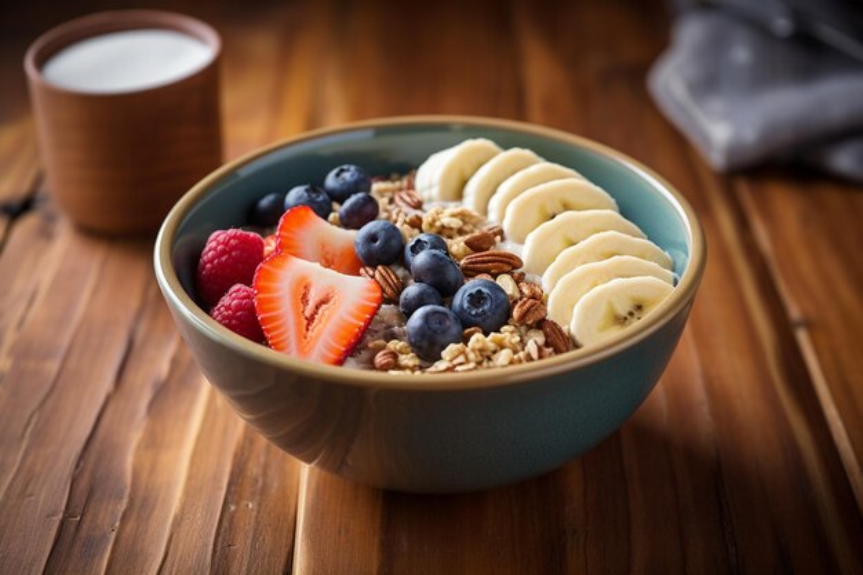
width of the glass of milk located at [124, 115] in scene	6.8 centimetres
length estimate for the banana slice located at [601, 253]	3.4 centimetres
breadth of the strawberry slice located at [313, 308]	3.3 centimetres
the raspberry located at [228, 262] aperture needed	1.7 centimetres
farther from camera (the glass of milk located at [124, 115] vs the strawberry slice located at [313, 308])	The glass of milk
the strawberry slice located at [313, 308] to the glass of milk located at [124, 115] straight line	15.3 centimetres
